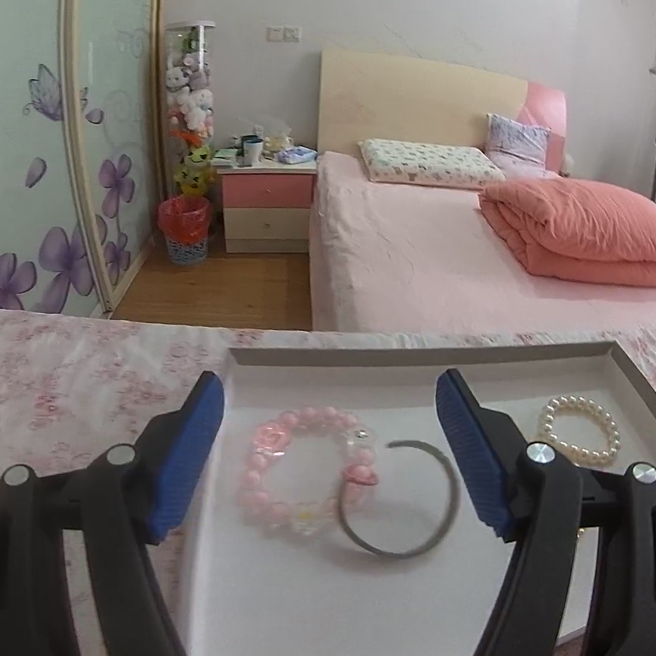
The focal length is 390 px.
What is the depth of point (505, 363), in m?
0.27
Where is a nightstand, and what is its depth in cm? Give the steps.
Location: (267, 198)
Edges: (267, 160), (267, 251)
Apparent size = 251 − 160 = 91 px
Actual size ≈ 45.5 cm
Distance = focal length × actual size ÷ apparent size = 390 × 45.5 ÷ 91 = 195.0 cm
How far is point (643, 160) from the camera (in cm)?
213.0
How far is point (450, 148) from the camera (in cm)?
189.7
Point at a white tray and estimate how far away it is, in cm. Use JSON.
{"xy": [277, 612], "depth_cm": 13.5}
